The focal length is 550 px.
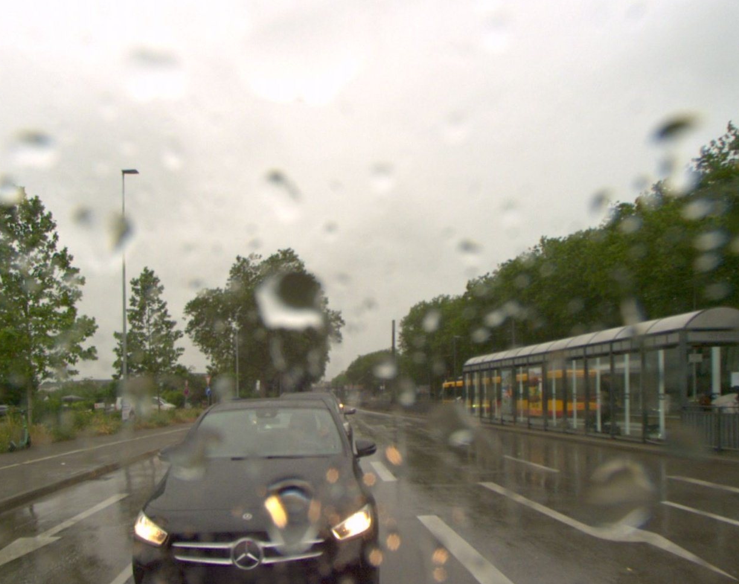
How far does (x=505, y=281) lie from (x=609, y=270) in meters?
32.4

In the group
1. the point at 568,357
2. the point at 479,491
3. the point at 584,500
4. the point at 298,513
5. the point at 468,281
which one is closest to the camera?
the point at 298,513

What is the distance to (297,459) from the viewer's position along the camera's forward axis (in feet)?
17.5

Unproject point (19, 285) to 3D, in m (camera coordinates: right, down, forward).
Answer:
(-11.45, -0.25, 17.08)

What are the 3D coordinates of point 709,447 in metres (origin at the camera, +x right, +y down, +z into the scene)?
(6.93, 3.27, 11.85)

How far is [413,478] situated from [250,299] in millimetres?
46960

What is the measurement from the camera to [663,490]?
8680mm

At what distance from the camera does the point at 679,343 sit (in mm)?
13137

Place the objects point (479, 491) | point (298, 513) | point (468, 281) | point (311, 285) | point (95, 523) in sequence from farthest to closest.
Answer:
point (468, 281) → point (311, 285) → point (479, 491) → point (95, 523) → point (298, 513)

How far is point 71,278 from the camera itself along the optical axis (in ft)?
60.3

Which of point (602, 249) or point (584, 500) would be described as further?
point (602, 249)

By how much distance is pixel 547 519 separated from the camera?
6863 millimetres

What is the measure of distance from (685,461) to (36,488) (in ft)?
41.9

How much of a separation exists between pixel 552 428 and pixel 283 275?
43968 millimetres

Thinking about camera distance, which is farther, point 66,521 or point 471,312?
point 471,312

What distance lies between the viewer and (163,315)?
97.9ft

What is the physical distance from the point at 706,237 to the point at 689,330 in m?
27.8

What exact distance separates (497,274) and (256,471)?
7379 centimetres

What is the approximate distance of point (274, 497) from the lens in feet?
12.2

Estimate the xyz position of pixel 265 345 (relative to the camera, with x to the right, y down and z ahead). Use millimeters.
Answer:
(-11702, 5940, 59790)

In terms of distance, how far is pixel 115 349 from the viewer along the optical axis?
94.4ft

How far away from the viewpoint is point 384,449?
16.1 meters

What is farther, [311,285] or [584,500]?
[311,285]
